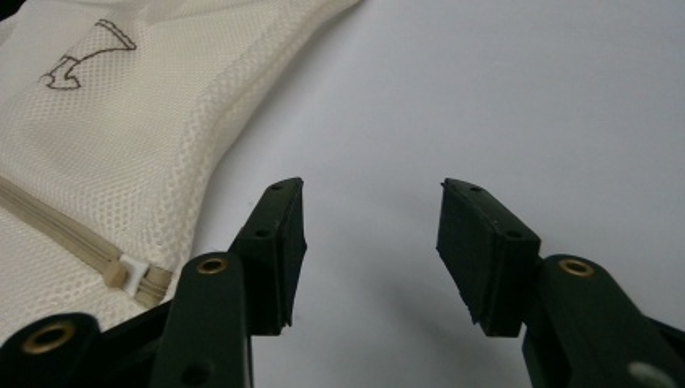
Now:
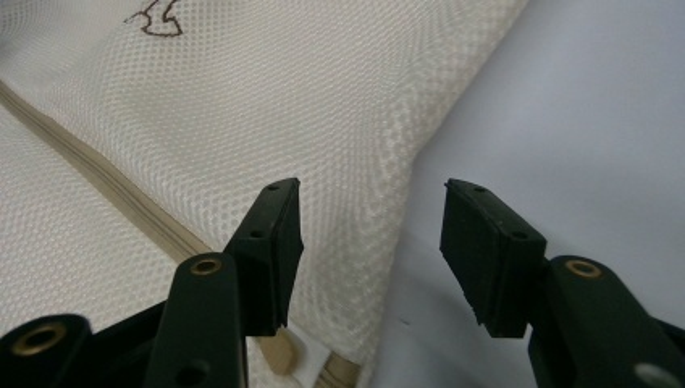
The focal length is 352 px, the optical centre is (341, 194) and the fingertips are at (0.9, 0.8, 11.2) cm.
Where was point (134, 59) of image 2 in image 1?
[38, 106]
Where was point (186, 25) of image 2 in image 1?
[84, 80]
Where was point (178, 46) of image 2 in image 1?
[76, 95]
